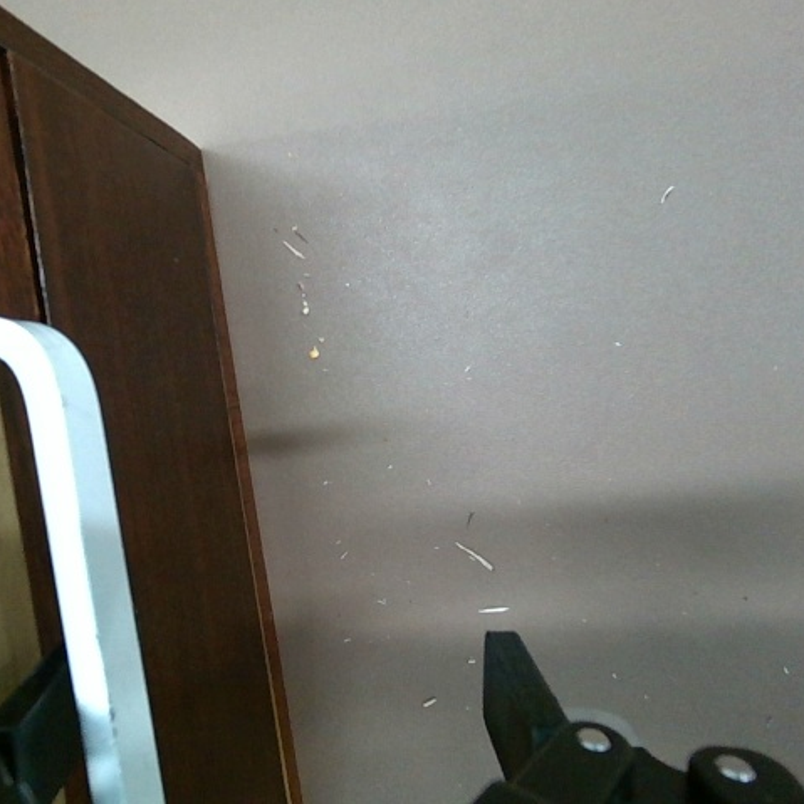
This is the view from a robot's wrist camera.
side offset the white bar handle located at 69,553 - 3.8 centimetres to the left
